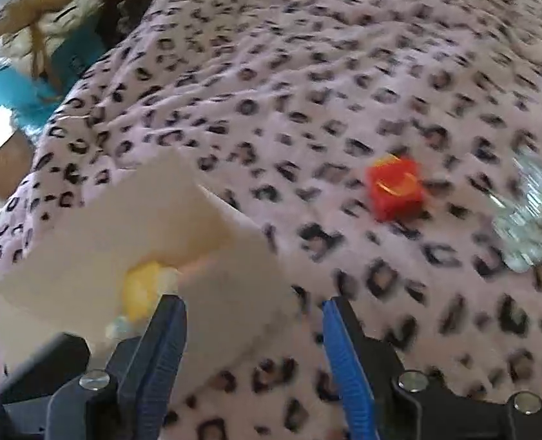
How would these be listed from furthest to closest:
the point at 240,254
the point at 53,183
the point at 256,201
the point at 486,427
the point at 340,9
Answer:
the point at 340,9, the point at 53,183, the point at 256,201, the point at 240,254, the point at 486,427

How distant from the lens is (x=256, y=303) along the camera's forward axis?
302 mm

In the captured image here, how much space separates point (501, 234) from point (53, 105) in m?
1.15

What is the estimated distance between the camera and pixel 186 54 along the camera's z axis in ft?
2.18

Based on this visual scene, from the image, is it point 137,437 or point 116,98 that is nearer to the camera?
point 137,437

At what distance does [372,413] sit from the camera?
74mm

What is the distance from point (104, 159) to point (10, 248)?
8.15 inches

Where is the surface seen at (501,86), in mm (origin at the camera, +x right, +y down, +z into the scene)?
(322, -180, 460)

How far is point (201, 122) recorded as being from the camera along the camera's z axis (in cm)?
53.9

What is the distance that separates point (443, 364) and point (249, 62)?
0.52 m

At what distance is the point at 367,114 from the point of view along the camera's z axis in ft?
1.57

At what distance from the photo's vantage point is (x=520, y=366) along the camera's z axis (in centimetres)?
28.8

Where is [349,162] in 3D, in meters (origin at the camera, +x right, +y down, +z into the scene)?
(0.092, -0.067, 0.454)

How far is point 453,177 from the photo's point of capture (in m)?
0.41

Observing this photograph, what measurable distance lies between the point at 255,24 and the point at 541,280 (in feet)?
2.10

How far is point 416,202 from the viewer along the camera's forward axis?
37.6 cm

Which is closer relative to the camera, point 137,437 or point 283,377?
point 137,437

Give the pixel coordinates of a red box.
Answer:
(394, 185)
